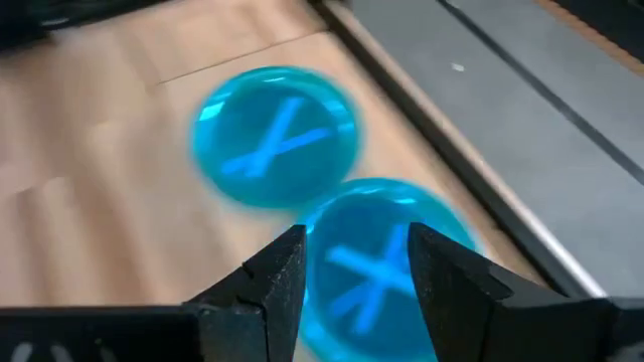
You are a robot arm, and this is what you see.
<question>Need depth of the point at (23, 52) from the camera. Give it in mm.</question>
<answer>It's 393 mm away.</answer>
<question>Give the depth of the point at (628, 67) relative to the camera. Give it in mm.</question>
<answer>Maybe 1704 mm.</answer>
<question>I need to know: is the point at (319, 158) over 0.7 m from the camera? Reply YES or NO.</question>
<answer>NO.</answer>
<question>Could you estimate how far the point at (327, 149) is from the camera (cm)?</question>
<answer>I'd estimate 30.5 cm.</answer>
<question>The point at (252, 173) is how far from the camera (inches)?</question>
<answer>11.5 in, roughly.</answer>
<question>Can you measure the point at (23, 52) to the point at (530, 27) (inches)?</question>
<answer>Estimated: 85.3 in.</answer>
